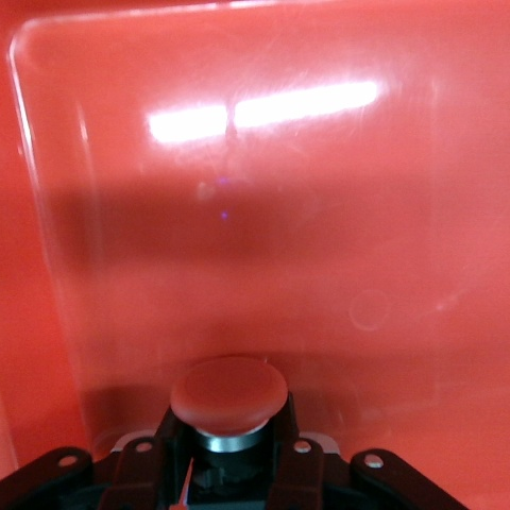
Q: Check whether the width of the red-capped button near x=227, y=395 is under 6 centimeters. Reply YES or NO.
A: YES
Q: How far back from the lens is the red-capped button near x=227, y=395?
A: approx. 5.1 inches
